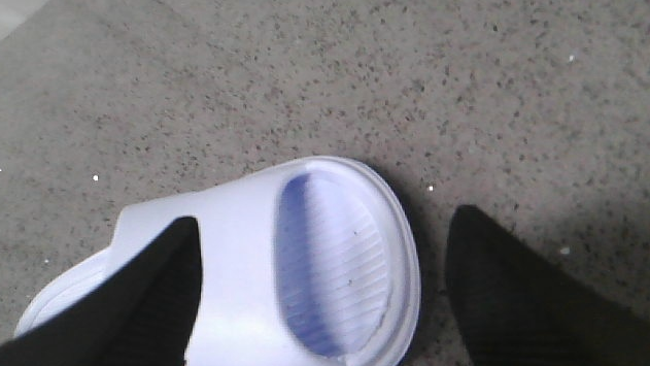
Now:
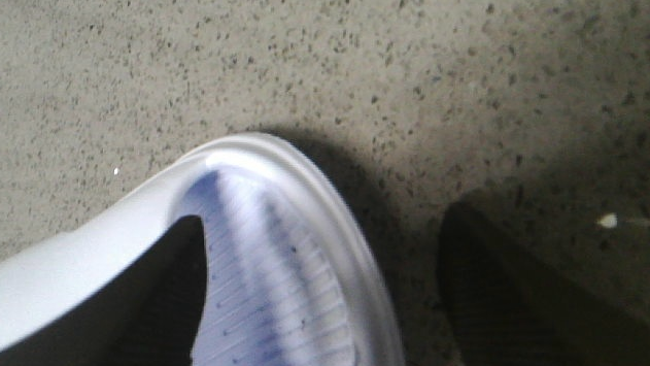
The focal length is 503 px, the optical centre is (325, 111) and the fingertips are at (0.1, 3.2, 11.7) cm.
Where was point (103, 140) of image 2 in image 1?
[208, 147]
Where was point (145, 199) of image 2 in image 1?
[260, 180]
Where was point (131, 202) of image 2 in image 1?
[249, 180]
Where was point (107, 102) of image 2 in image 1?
[219, 121]
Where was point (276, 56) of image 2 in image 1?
[362, 114]
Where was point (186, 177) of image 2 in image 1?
[291, 173]
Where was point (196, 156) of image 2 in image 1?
[299, 162]
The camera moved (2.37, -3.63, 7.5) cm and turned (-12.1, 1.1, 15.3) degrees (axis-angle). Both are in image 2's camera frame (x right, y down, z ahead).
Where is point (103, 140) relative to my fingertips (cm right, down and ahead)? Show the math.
In image 1: (208, 147)
Lens distortion: small
Corrected for the turn = (208, 147) rotated by (12.1, -1.1, -15.3) degrees = (197, 73)
Parallax in x = 197 − 103 = 94 px
Pixels from centre = 197 − 325 = -128 px
Depth = (focal length × move right − pixels from centre × move ahead) / parallax = (503 × 2.37 − (-128) × 7.5) / 94 = (1192.11 − (-960)) / 94 = 2152.11 / 94 = 22.9 cm
Right of the camera = (x − centre x) × depth / focal length = (103 − 325) × 22.9 / 503 = -10.1 cm
Down from the camera = (y − centre y) × depth / focal length = (140 − 111) × 22.9 / 503 = 1.3 cm
Offset = (right, down, depth) − fingertips = (-10.1, 1.3, 22.9) − (0.1, 3.2, 11.7) = (-10.2, -1.9, 11.2) cm
If I closed now, would that point be between the fingertips? no
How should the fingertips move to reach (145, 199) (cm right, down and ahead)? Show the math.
In image 1: (260, 180)
Lens distortion: small
Corrected for the turn = (260, 180) rotated by (12.1, -1.1, -15.3) degrees = (257, 90)
Parallax in x = 257 − 145 = 112 px
Pixels from centre = 257 − 325 = -68 px
Depth = (focal length × move right − pixels from centre × move ahead) / parallax = (503 × 2.37 − (-68) × 7.5) / 112 = (1192.11 − (-510)) / 112 = 1702.11 / 112 = 15.2 cm
Right of the camera = (x − centre x) × depth / focal length = (145 − 325) × 15.2 / 503 = -5.4 cm
Down from the camera = (y − centre y) × depth / focal length = (199 − 111) × 15.2 / 503 = 2.7 cm
Offset = (right, down, depth) − fingertips = (-5.4, 2.7, 15.2) − (0.1, 3.2, 11.7) = (-5.5, -0.5, 3.5) cm
If I closed now, would that point be between the fingertips? no
